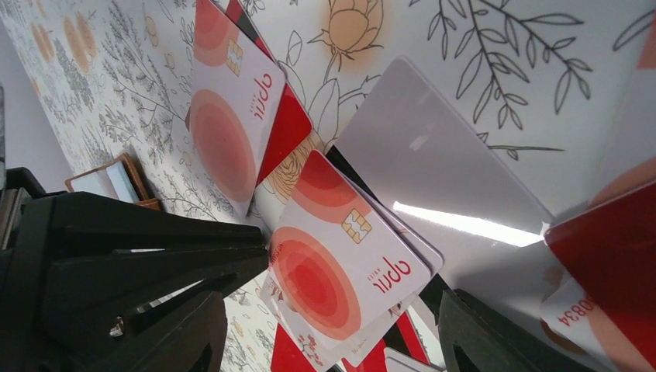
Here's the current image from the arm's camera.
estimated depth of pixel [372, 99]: 89mm
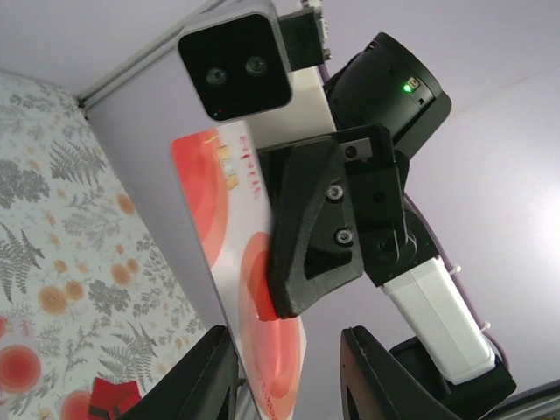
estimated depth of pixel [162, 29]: 753mm
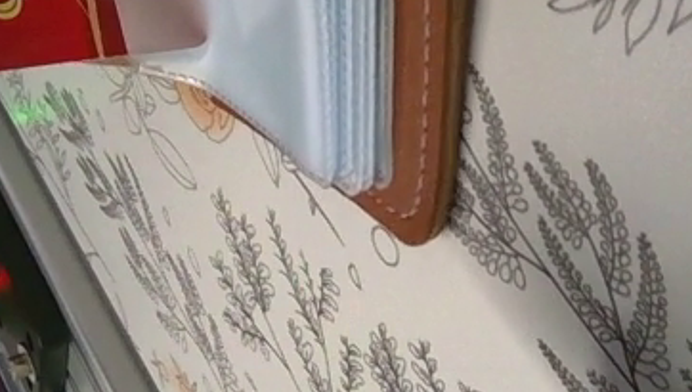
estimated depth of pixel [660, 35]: 73mm
